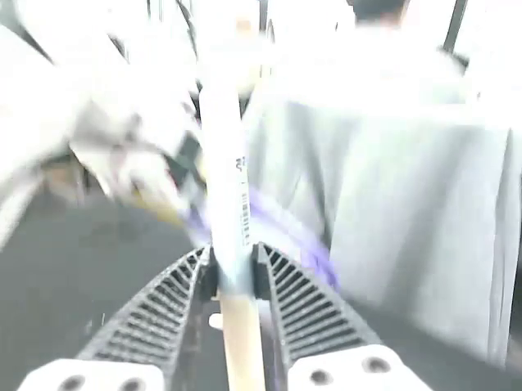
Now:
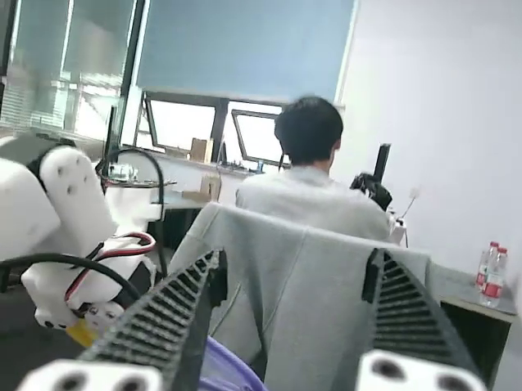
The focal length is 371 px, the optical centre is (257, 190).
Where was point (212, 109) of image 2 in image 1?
out of view
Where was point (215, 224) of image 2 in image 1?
[270, 109]
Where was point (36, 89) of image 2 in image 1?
out of view
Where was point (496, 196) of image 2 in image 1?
out of view
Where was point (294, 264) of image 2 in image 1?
[356, 144]
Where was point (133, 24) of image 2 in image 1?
out of view
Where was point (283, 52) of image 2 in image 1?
out of view
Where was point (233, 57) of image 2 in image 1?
out of view
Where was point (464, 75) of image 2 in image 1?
out of view
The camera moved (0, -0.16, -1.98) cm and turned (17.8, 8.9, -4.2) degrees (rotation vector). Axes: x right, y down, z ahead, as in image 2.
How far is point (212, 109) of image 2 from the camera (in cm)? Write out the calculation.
In image 1: out of view, so can't triangulate
Depth by eye ≈ 265.7 cm
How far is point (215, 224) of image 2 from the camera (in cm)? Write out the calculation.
In image 1: (270, 109)
Lens distortion: small
Without the rotation = (270, 109) rotated by (-17.8, -8.9, 4.2) degrees = (214, 225)
Shift in x = 214 - 215 = -1 px, too small to triangulate
Depth by eye ≈ 66.7 cm
